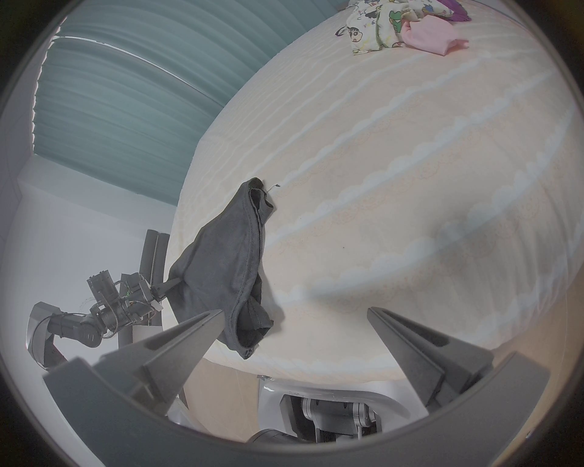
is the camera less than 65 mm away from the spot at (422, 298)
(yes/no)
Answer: No
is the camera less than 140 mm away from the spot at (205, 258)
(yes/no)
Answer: No
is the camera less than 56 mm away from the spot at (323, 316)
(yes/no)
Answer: No
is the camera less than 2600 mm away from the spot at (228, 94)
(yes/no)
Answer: Yes
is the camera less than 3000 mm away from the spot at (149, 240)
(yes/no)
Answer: Yes
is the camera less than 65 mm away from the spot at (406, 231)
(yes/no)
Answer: No
